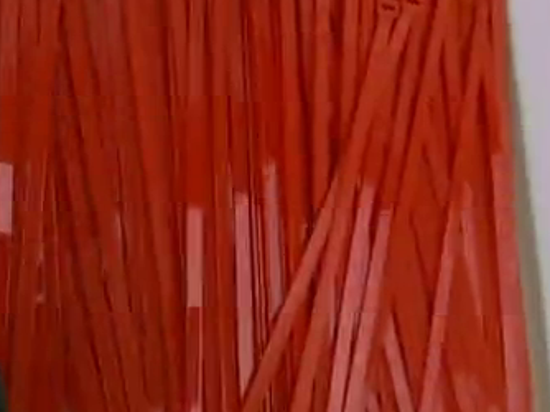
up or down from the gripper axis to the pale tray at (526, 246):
down
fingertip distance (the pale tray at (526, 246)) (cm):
21.1
